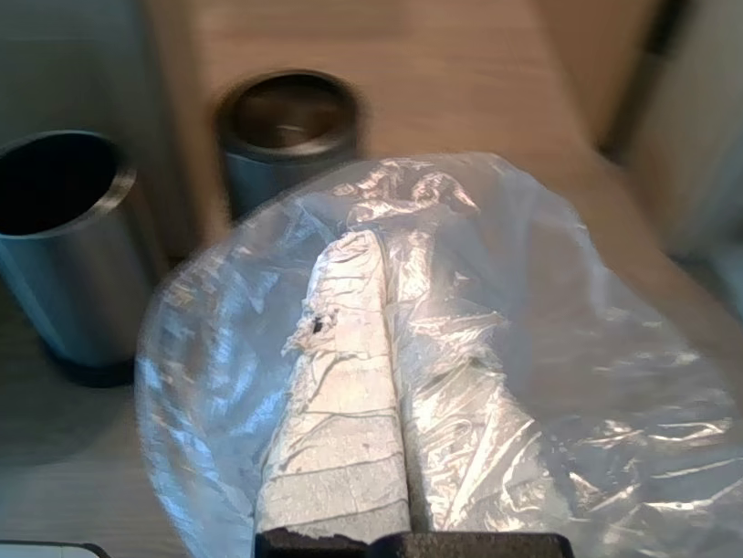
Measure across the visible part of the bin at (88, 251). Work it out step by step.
True span ≈ 19.7 cm
Edge pixels: (15, 296), (148, 215)
Span in pixels = sqrt((148 - 15)^2 + (296 - 215)^2) = 156 px
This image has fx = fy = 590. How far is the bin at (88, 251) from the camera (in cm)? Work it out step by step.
Distance = focal length * true span / span in pixels = 590 * 19.7 / 156 = 74.5 cm
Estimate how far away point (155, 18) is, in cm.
73.6
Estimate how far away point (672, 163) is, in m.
1.00
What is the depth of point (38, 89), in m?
0.78
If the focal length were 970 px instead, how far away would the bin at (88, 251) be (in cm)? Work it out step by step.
Distance = focal length * true span / span in pixels = 970 * 19.7 / 156 = 122.5 cm
